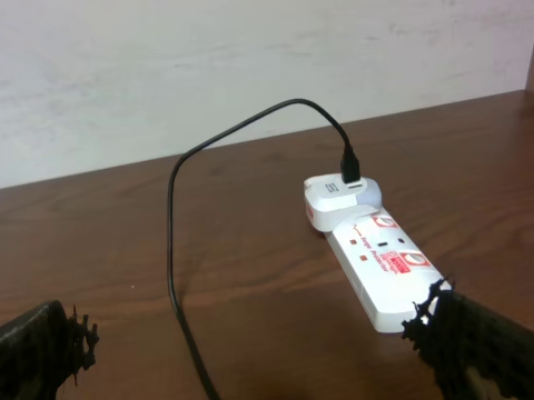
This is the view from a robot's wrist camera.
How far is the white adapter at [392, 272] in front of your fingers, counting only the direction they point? about 163 millimetres
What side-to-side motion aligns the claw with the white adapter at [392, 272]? right 118 millimetres
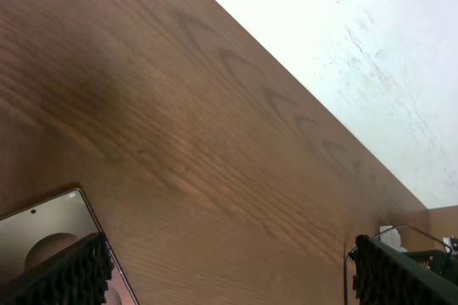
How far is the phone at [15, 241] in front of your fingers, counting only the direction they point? about 89 millimetres
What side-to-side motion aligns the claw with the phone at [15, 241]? left 174 millimetres
